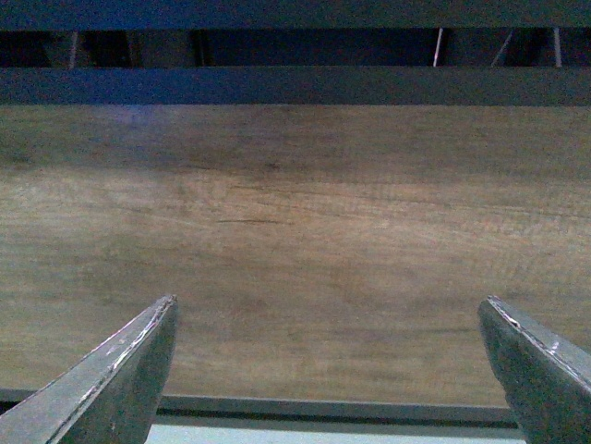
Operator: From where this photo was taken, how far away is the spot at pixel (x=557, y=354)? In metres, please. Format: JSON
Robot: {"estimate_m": 0.075}
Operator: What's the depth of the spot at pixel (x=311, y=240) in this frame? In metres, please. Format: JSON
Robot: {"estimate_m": 0.376}
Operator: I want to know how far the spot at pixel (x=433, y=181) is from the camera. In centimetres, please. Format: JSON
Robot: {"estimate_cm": 33.9}
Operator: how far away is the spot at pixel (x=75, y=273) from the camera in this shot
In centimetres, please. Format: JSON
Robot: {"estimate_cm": 40.9}
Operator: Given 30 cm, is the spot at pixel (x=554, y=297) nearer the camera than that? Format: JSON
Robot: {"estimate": false}
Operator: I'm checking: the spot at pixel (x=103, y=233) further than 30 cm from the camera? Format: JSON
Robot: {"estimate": true}
